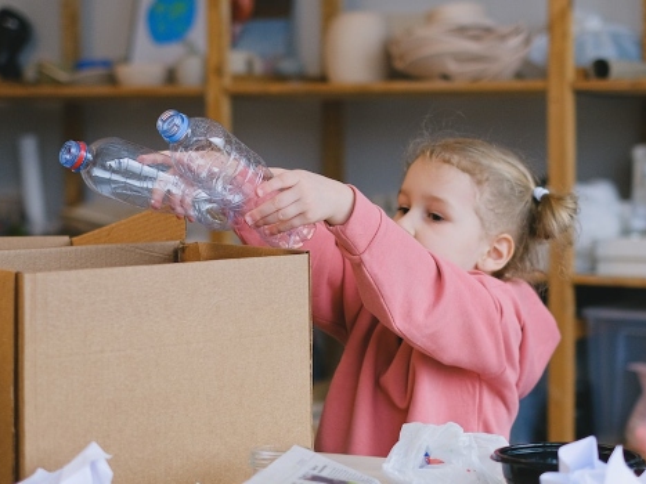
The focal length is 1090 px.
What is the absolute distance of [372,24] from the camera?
2.91 m

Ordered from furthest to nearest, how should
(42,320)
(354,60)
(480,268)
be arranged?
(354,60) → (480,268) → (42,320)

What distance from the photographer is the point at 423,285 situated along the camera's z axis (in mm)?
1250

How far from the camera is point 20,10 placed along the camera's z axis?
3.81m

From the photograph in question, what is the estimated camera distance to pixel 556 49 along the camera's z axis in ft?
8.65

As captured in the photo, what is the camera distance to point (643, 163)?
107 inches

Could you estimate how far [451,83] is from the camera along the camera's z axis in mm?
2755

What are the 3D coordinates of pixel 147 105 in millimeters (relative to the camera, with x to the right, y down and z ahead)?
(-594, -461, 3662)

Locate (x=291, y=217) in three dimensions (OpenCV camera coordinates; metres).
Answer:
(-0.03, -0.02, 1.10)

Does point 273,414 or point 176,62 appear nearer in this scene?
point 273,414

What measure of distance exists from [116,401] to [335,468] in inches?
8.0

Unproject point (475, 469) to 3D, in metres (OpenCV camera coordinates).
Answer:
(0.14, 0.20, 0.97)

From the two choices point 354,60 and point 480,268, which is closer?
point 480,268

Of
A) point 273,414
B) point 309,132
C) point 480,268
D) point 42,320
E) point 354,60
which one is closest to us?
point 42,320

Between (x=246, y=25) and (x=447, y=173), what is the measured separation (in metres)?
2.00

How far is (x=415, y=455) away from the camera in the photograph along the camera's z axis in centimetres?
97

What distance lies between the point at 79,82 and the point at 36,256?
2.26 meters

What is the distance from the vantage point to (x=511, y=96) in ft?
9.74

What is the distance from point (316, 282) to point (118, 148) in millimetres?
368

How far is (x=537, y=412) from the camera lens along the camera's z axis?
2768 mm

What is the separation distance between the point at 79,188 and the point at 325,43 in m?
1.18

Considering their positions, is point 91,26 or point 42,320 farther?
point 91,26

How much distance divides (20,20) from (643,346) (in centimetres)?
228
